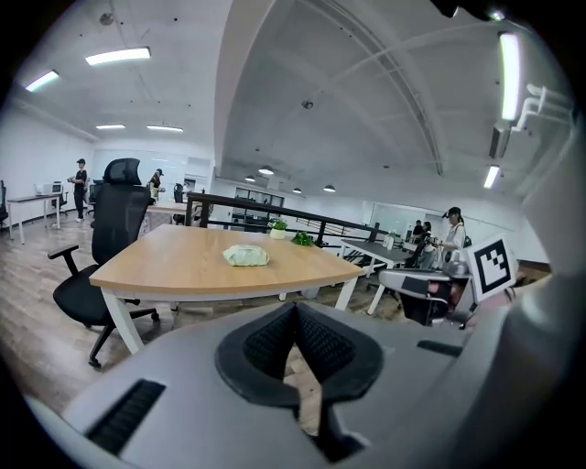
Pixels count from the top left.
1. Distance of pixel (172, 272) from the lens?
A. 0.6 feet
B. 2.2 feet
C. 1.2 feet
D. 0.3 feet
C
2. how far is it the pack at (246, 256) to pixel (174, 211)
A. 2.9 feet
B. 6.0 feet
B
3. Measure the straight-line distance from pixel (172, 272) to pixel (321, 235).
A. 5.6 feet
B. 3.2 feet
C. 1.8 feet
A
4. Tell me the distance from the camera to pixel (363, 204).
A. 40.9 feet
B. 19.7 feet
C. 9.5 feet
B
5. What depth would a depth sensor at the camera report for pixel (349, 244)?
A. 6.0 feet
B. 11.0 feet
A
6. Report the depth value at the pack at (246, 256).
A. 1.8 feet
B. 0.9 feet
A
